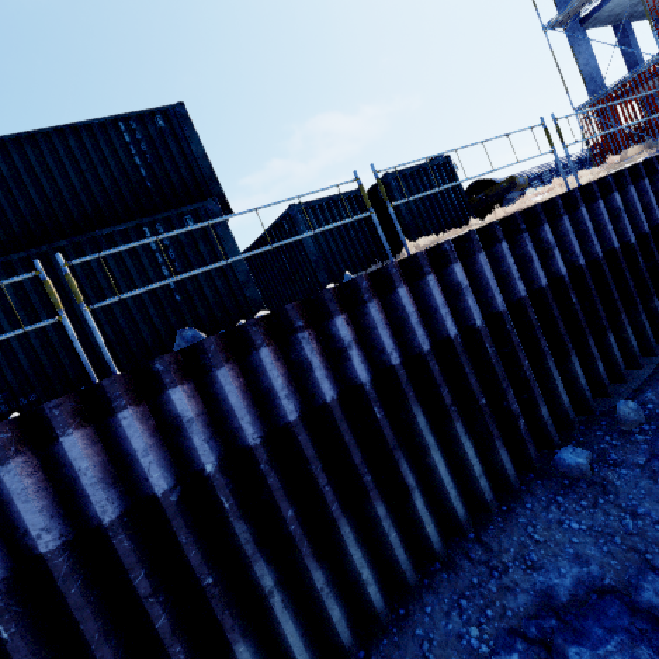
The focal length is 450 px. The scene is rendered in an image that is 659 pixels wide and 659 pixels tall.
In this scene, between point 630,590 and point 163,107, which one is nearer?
point 630,590

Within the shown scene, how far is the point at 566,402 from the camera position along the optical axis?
6704 millimetres

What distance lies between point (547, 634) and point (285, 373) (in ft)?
13.1

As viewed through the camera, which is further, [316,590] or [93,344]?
[93,344]

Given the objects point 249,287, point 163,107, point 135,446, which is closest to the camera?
point 135,446

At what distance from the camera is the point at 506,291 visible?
6.69m

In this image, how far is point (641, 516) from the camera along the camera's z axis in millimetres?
5212

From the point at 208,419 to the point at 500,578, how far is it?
12.8 ft

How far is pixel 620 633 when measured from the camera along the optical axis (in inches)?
172

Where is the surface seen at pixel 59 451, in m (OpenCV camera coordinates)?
(-2.48, 1.14, 4.32)

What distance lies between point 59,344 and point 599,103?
907 inches

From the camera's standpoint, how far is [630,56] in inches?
907

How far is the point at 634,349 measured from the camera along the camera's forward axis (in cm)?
746

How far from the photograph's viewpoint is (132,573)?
4.35m

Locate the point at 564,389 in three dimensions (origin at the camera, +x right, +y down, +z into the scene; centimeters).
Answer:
(365, 94, 671)

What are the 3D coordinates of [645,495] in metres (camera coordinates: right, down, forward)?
(4.03, 2.11, 5.39)

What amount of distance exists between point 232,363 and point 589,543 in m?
4.79

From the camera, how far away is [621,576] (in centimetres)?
479

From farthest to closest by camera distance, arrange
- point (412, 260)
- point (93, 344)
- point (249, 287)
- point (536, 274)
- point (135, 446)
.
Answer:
point (249, 287), point (93, 344), point (536, 274), point (412, 260), point (135, 446)

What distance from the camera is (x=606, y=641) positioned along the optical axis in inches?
171

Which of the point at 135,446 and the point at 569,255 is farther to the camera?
the point at 569,255

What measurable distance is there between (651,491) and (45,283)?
746 centimetres

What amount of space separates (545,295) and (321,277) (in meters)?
6.07
